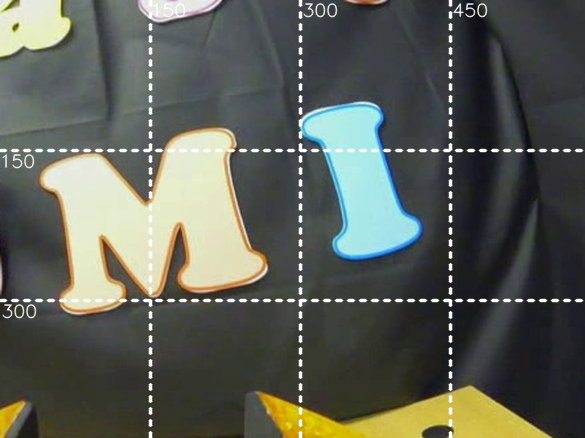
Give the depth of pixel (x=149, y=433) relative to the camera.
686 mm.
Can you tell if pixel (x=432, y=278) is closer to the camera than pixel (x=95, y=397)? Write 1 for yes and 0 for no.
0
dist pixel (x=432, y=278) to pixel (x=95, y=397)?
~679 mm
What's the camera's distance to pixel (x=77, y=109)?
I'd estimate 680 mm.
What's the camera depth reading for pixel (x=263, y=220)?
Somewhere near 733 mm.
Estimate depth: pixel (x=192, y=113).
Around 730 mm.
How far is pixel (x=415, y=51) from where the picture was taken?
Around 826 mm.
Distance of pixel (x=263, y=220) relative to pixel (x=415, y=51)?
Just about 535 mm.
